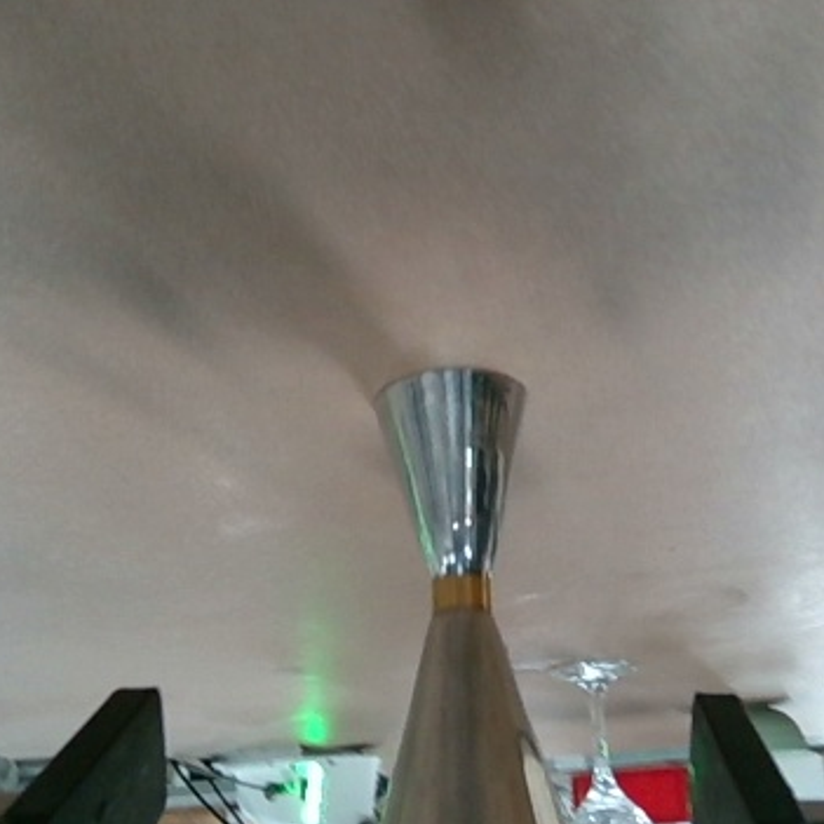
Query: How far is the metal jigger at <473, 815> displaced sideways from the gripper fingers (cm)?
Result: Right 0.8 centimetres
Query: How far should I advance the hand so its fingertips are level with the metal jigger at <473, 815> (cm)?
Result: About 1.9 centimetres
Query: What is the up/down distance the TCP must travel in the tool frame to align with the metal jigger at <473, 815> (cm)?
Result: Down 2.4 centimetres
